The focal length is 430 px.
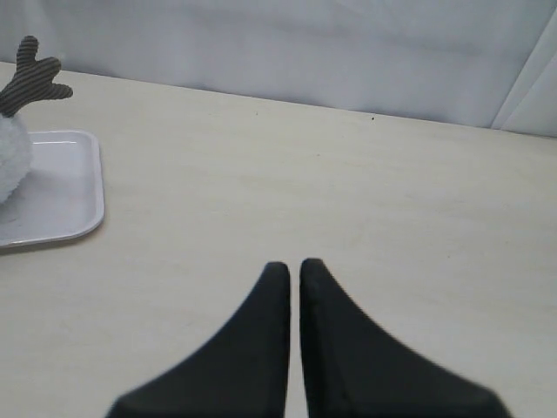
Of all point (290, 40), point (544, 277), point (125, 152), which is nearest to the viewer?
point (544, 277)

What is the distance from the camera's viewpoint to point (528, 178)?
58.3 centimetres

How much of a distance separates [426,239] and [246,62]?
0.387 m

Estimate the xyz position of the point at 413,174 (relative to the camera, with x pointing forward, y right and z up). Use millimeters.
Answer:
(550, 174, 23)

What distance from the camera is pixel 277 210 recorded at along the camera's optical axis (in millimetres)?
446

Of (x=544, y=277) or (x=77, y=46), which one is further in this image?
(x=77, y=46)

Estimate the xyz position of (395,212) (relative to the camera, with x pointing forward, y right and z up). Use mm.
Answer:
(475, 130, -22)

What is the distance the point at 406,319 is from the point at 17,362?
281mm

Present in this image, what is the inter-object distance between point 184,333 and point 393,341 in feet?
0.865

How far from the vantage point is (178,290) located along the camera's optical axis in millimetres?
343

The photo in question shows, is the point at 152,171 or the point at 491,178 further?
the point at 491,178

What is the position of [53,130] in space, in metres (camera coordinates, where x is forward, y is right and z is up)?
(0.519, -0.269, 0.075)

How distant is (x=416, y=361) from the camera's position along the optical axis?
67 millimetres

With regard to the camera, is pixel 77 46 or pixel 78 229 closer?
pixel 78 229

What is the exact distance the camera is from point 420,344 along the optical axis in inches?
13.12

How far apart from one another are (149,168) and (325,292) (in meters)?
0.416

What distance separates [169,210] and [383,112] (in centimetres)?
41.7

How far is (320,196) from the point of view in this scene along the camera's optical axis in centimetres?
48.0

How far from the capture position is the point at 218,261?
1.227 ft

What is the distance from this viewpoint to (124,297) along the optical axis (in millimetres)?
330

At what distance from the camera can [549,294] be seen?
0.401 m

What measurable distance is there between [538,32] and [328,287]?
68.2 centimetres

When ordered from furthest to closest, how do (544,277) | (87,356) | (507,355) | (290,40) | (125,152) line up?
(290,40), (125,152), (544,277), (507,355), (87,356)
